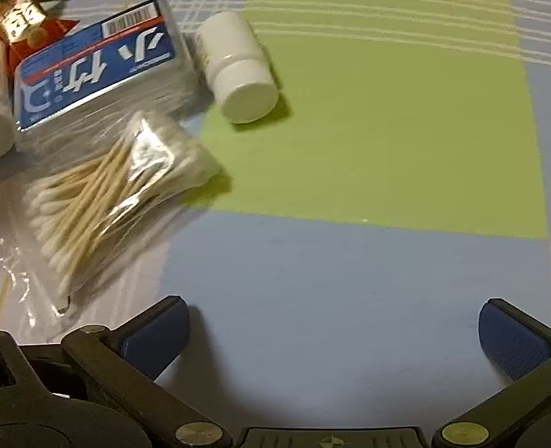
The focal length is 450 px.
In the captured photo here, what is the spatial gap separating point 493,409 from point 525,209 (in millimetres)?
125

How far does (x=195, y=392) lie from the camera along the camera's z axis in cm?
15.2

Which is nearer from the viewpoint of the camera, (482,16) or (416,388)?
(416,388)

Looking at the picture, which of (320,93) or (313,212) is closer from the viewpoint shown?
(313,212)

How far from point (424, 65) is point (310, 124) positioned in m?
0.063

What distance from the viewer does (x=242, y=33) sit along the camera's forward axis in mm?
182

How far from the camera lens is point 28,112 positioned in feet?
0.568

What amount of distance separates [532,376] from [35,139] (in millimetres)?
192

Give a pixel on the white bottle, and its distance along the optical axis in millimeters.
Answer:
[238, 65], 175 millimeters

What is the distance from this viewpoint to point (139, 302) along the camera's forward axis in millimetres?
166

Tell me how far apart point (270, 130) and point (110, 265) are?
86 millimetres

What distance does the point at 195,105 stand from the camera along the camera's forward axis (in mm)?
199

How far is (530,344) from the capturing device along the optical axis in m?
0.096

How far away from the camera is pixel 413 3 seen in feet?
0.695

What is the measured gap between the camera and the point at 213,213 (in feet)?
0.582

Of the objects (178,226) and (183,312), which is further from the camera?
(178,226)

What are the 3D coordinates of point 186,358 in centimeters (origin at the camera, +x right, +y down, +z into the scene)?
(-3.3, 4.8, 15.7)

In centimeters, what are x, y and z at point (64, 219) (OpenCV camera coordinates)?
(-8.4, -0.1, 16.6)

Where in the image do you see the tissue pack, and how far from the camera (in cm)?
(101, 72), 17.6 cm
